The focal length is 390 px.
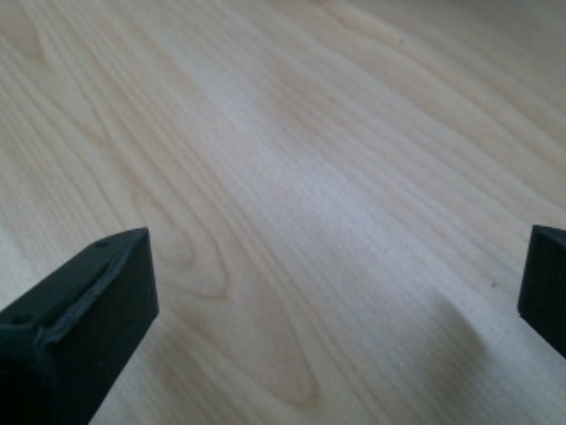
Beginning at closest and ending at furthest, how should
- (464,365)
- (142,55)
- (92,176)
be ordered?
(464,365)
(92,176)
(142,55)

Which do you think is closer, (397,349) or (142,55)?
(397,349)

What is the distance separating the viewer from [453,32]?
0.168 meters

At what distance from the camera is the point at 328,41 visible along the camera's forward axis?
6.37 inches

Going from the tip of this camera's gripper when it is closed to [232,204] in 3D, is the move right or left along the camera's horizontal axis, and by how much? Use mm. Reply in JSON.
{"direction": "left", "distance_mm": 30}

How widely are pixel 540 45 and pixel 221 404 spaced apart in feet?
0.638

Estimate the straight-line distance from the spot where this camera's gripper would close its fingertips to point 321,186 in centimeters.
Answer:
2.3

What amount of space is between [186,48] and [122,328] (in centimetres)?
12.1

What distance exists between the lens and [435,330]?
0.109m

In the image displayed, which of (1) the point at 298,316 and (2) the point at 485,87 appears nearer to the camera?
(1) the point at 298,316

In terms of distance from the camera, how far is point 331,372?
4.05 inches

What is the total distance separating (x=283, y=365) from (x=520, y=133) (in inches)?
4.83

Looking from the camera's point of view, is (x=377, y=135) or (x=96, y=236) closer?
(x=96, y=236)

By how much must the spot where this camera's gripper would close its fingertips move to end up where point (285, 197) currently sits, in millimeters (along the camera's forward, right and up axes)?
(15, -13, 11)

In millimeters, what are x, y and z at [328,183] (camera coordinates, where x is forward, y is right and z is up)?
(130, 15, 10)

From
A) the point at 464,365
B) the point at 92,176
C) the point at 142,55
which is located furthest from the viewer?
the point at 142,55

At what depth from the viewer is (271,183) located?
0.423ft

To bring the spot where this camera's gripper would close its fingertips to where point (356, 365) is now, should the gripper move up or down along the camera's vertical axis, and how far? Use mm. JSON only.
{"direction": "down", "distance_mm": 35}

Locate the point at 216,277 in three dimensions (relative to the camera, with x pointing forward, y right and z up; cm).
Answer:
(11.4, -1.9, -1.9)

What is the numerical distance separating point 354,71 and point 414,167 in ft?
0.161

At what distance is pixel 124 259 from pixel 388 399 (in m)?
0.075

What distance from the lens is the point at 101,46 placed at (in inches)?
6.07

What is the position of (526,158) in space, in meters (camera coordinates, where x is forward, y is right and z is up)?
(0.138, 0.090, 0.020)

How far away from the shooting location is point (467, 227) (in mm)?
124

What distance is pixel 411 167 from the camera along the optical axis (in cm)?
13.4

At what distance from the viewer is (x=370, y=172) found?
0.132 meters
